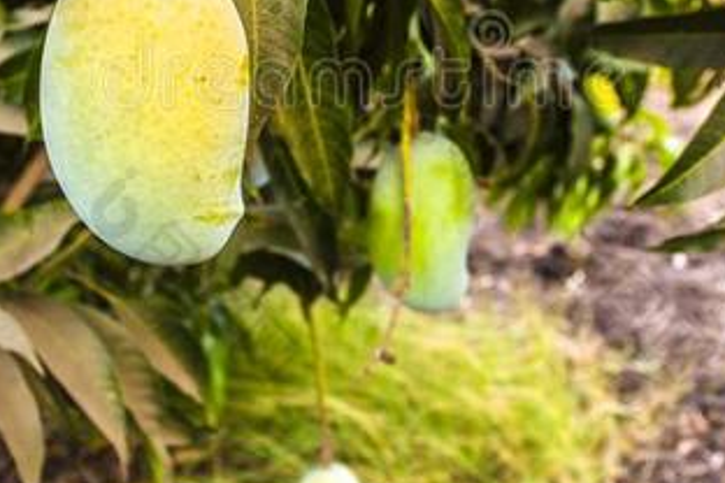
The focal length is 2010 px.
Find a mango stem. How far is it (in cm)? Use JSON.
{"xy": [319, 391], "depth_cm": 130.4}
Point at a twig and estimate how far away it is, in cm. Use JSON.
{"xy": [405, 219], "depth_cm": 110.5}
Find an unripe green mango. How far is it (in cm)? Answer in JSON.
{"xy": [147, 103], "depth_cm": 72.3}
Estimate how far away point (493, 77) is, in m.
1.399
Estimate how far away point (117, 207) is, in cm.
73.3
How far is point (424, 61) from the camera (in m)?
1.181
